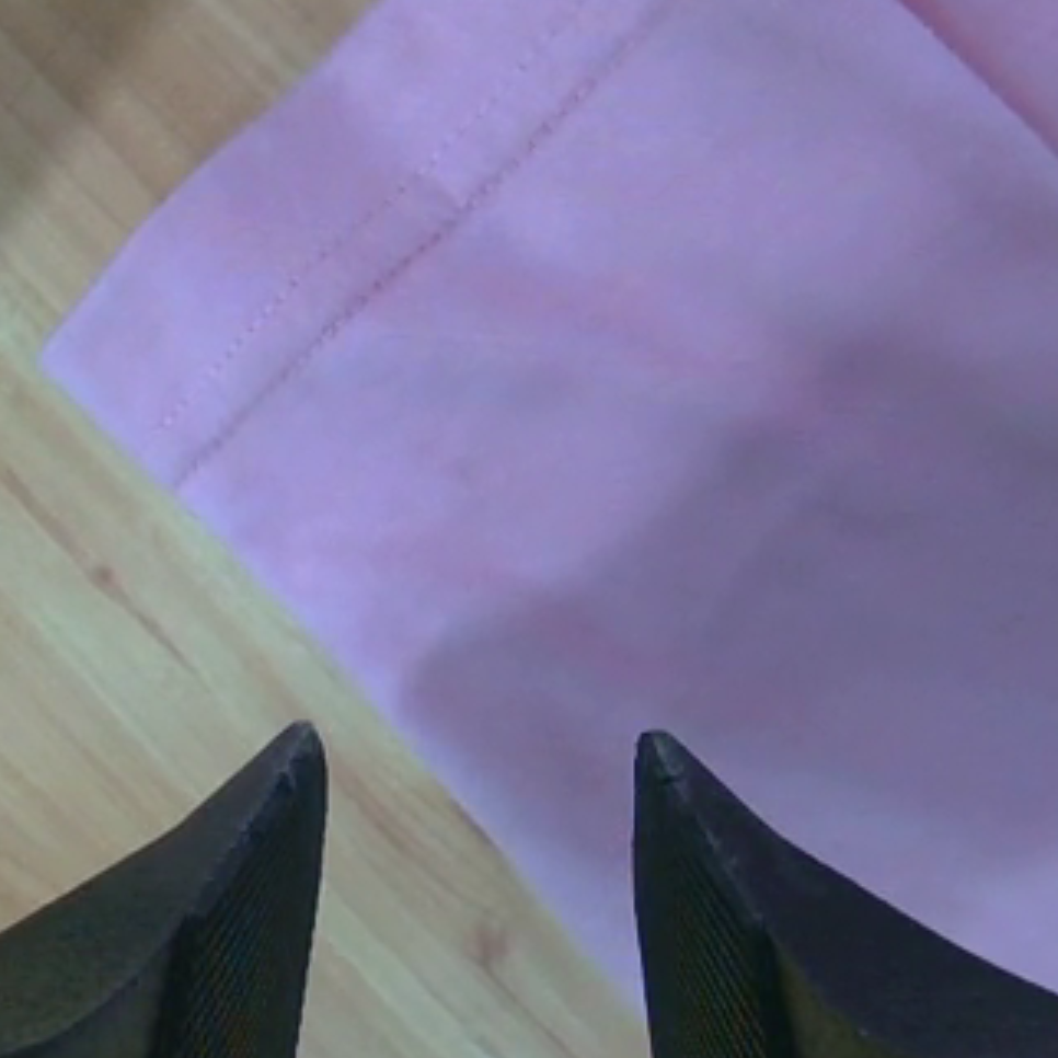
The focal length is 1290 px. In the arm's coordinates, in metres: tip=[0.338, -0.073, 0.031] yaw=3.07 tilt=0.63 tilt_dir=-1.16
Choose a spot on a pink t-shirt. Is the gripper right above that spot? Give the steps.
Pink t-shirt: pixel (892, 359)
Where the gripper would land: (527, 708)
Error right in the picture ≈ 0.041 m
Error up in the picture ≈ 0.047 m
Picture right, in the arm's axes = (cos(yaw), sin(yaw)) = (cos(3.07), sin(3.07)) = (-0.997, 0.072)
Picture up, in the arm's axes = (-sin(yaw), cos(yaw)) = (-0.072, -0.997)
Move = error right × picture right + error up × picture up = 0.041 × (-0.997, 0.072) + 0.047 × (-0.072, -0.997) = (-0.044, -0.044) m
Goal = tip + move = (0.338, -0.073) + (-0.044, -0.044) = (0.294, -0.117) m
Length of the move = √((-0.044)² + (-0.044)²) = 0.062 m
Lined up (within 0.02 m)? 0.062 ≥ 0.02, so no
